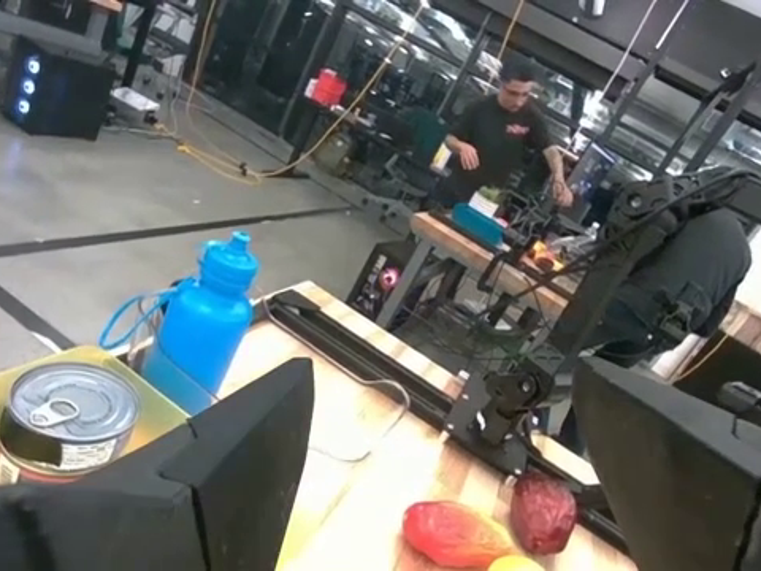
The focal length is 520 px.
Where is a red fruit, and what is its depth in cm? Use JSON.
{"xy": [452, 533], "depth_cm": 49.9}
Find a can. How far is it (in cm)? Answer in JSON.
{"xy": [72, 411], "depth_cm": 36.8}
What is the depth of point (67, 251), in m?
2.171
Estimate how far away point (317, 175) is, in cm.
510.6
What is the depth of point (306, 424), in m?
0.098
